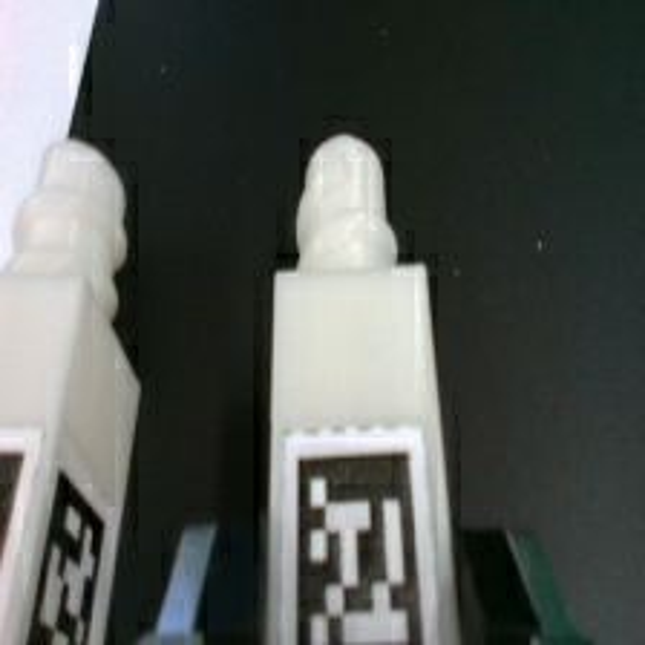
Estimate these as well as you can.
Question: i need the depth for the spot at pixel (x=583, y=200)
(Unit: cm) Digits only.
Answer: 13.1

Question: I want to know how far the spot at pixel (x=33, y=312) is from the spot at pixel (x=583, y=200). (Unit: cm) Digits only.
Answer: 13.8

Question: How far back from the lens is the spot at pixel (x=33, y=312), in cm? Digits only.
Answer: 8.8

Question: Given the spot at pixel (x=519, y=82) and the spot at pixel (x=148, y=577), return the one closer to the camera.
Answer: spot at pixel (x=148, y=577)

Question: Where along the depth axis is the spot at pixel (x=188, y=70), counting from the camera, in cm? Digits only.
Answer: 15.0

Question: From the camera's point of view, which is nearer: the spot at pixel (x=462, y=151) or the spot at pixel (x=93, y=516)?
Answer: spot at pixel (x=93, y=516)

